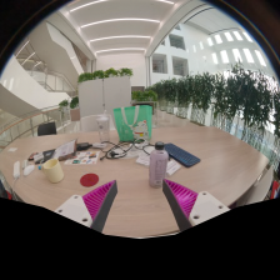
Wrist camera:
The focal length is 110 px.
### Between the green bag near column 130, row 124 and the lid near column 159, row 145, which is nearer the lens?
lid

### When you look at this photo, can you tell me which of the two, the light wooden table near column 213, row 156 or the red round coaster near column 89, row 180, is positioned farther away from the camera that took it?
light wooden table

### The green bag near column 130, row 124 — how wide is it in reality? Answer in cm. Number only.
25.5

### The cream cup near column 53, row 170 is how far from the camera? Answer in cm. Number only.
33.9

